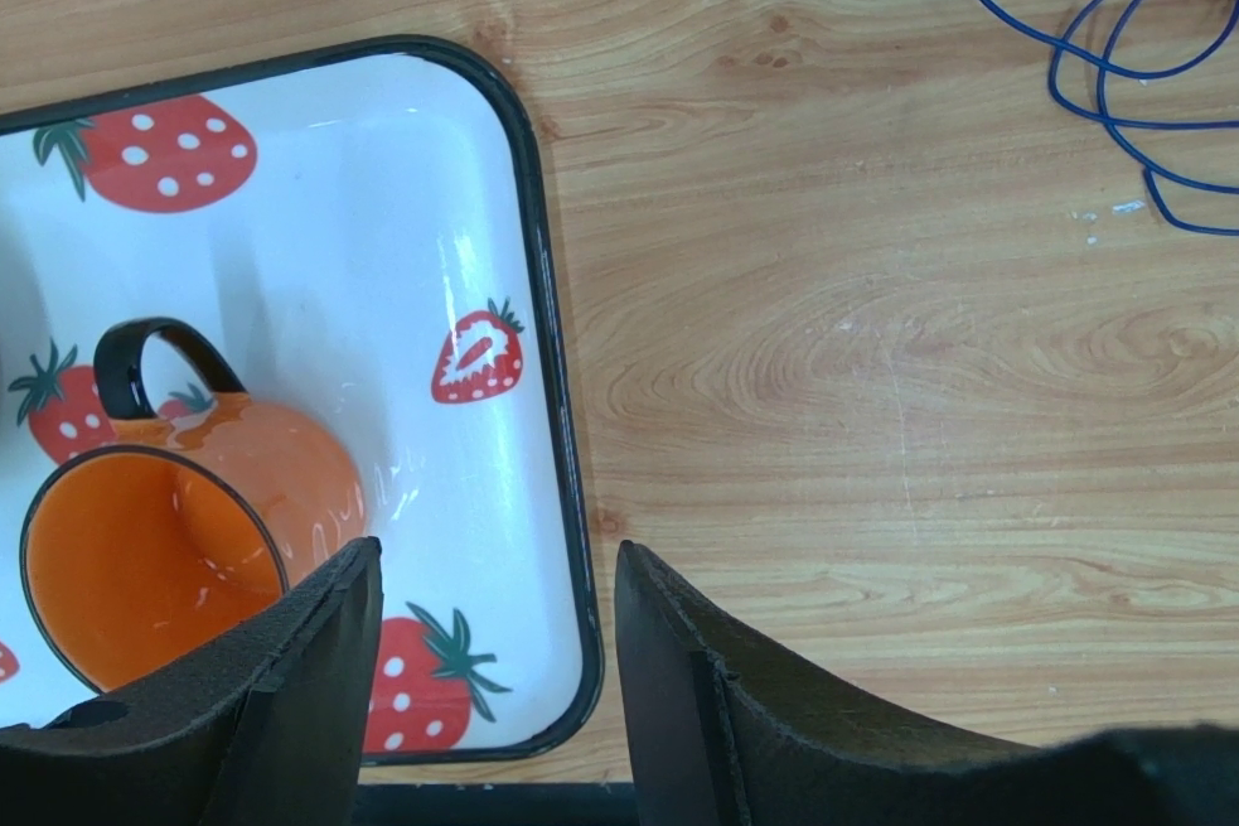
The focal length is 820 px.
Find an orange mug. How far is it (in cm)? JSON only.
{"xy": [190, 517], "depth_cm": 32.2}
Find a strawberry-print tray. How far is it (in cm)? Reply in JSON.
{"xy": [291, 202], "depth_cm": 29.2}
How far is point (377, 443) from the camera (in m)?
0.313
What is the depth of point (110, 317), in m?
0.315
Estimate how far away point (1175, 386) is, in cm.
27.1
